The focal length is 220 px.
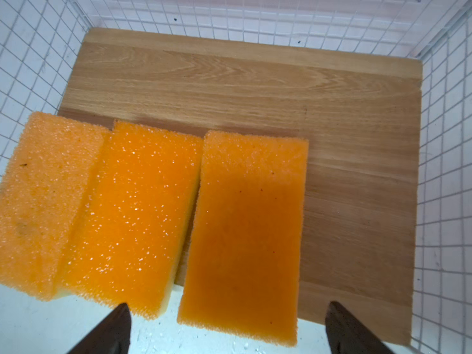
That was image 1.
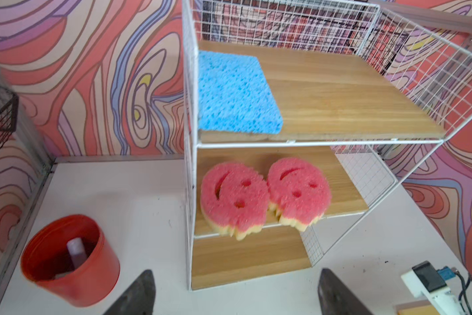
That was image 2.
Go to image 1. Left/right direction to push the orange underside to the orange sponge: right.
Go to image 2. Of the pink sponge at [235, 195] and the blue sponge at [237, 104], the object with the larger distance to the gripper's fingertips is the pink sponge.
